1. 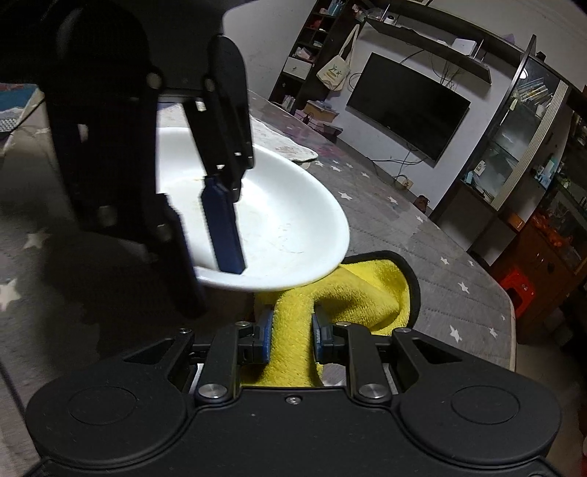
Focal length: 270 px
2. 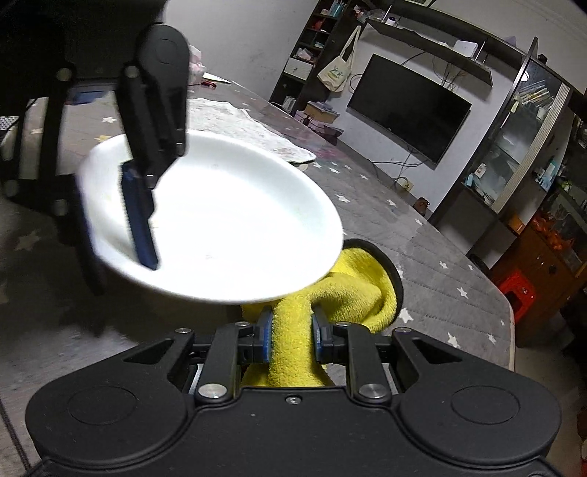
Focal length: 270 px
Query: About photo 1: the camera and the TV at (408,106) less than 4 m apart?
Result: Yes
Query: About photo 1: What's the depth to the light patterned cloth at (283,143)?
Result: Looks like 0.499 m.
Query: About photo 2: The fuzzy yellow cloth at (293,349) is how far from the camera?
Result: 0.109 m from the camera.
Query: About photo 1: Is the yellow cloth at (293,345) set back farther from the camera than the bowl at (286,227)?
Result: No
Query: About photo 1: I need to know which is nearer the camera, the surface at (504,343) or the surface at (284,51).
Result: That would be the surface at (504,343).
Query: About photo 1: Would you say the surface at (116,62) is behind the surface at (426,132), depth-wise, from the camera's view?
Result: No
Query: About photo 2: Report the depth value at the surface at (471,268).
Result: 0.454 m or so.
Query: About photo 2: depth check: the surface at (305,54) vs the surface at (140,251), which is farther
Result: That's the surface at (305,54).
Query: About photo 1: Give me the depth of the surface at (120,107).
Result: It's roughly 0.074 m from the lens.
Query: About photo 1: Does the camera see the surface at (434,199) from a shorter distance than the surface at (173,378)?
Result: No
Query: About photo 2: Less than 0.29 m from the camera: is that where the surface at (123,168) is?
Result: Yes
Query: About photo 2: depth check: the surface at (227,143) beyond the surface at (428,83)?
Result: No
